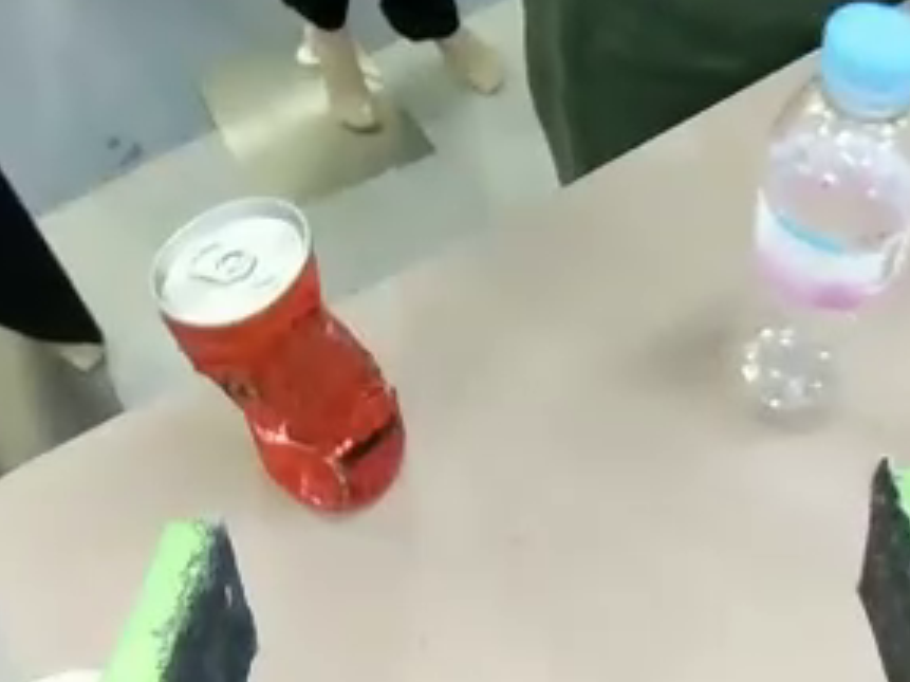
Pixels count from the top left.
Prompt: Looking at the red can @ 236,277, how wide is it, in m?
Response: 0.04 metres

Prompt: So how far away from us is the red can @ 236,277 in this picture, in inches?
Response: 13 inches

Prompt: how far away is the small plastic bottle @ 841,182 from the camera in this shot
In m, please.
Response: 0.33 metres

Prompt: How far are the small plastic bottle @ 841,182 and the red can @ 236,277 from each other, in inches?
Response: 7 inches

